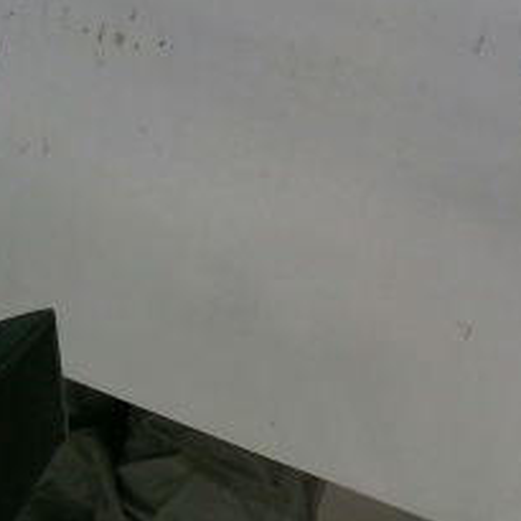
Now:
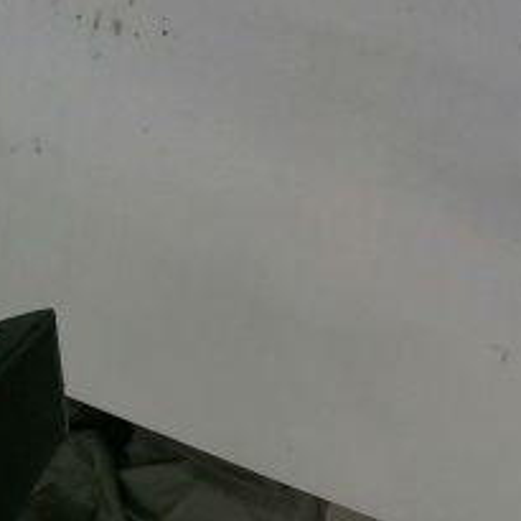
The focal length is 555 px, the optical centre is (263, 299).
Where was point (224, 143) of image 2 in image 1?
[214, 141]
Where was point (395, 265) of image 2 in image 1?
[367, 250]
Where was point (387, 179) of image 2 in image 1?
[359, 171]
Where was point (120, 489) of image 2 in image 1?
[118, 483]
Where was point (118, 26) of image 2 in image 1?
[120, 39]
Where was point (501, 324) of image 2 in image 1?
[464, 302]
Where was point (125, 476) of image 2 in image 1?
[123, 471]
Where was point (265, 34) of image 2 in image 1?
[250, 44]
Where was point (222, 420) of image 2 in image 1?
[211, 398]
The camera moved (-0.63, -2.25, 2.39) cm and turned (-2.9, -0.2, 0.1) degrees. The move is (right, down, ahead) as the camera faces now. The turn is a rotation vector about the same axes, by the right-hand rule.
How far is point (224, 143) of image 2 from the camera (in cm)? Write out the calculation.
Match in image 1: (214, 141)
Lens distortion: small
With the camera's turn undone = (214, 141) rotated by (2.9, 0.2, -0.1) degrees = (215, 110)
Shift in y = 110 - 143 = -33 px
Pixels from centre = 110 - 299 = -189 px
Depth = (focal length * move down - pixels from centre * move ahead) / shift = (555 * (-2.25) - (-189) * 2.39) / (-33) = (-1248.75 - (-451.71)) / (-33) = -797.04 / (-33) = 24.2 cm
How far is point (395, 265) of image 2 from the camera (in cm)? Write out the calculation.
Match in image 1: (367, 250)
Lens distortion: small
With the camera's turn undone = (367, 250) rotated by (2.9, 0.2, -0.1) degrees = (370, 221)
Shift in y = 221 - 265 = -44 px
Pixels from centre = 221 - 299 = -78 px
Depth = (focal length * move down - pixels from centre * move ahead) / shift = (555 * (-2.25) - (-78) * 2.39) / (-44) = (-1248.75 - (-186.42)) / (-44) = -1062.33 / (-44) = 24.1 cm
